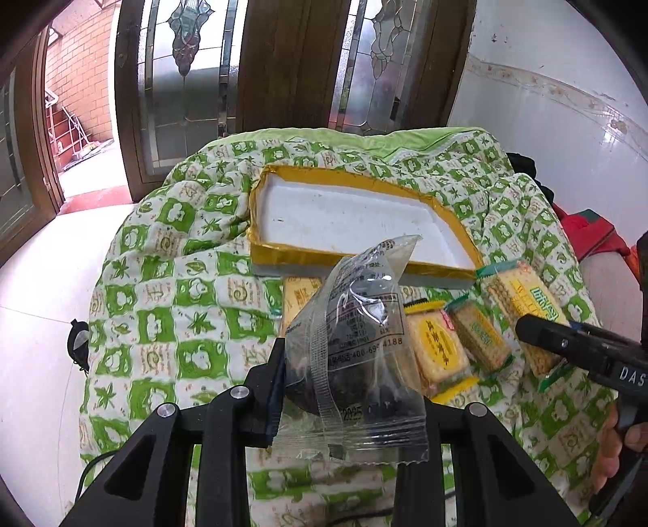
What's the camera depth reading for the point at 294,332? Answer in a sentence.

I'd estimate 10.5 cm.

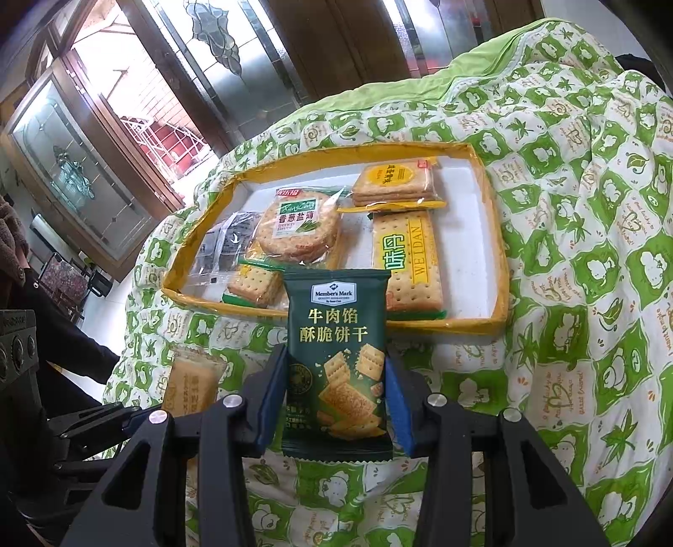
What's the camera depth reading for the point at 397,92? Answer in a sentence.

I'd estimate 39.9 cm.

